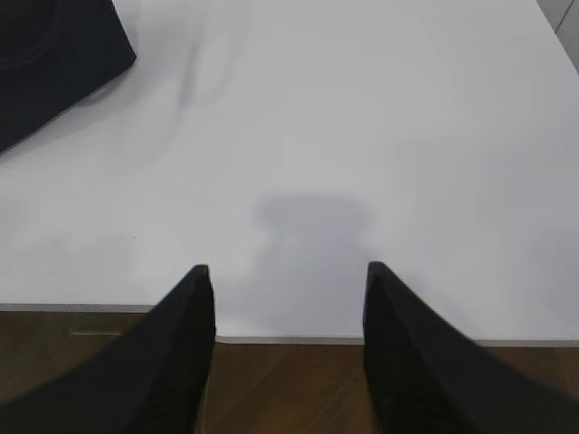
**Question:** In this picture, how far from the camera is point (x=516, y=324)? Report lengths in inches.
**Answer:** Roughly 14.5 in from the viewpoint.

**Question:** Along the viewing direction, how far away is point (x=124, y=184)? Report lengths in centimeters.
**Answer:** Its depth is about 44.4 cm.

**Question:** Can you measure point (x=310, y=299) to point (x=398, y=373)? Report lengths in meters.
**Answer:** Estimated: 0.291 m.

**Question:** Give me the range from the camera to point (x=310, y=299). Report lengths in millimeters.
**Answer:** Approximately 376 mm.

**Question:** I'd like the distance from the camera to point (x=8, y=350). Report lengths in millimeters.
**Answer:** 1163 mm or so.

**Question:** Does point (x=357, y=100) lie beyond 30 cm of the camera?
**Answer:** yes

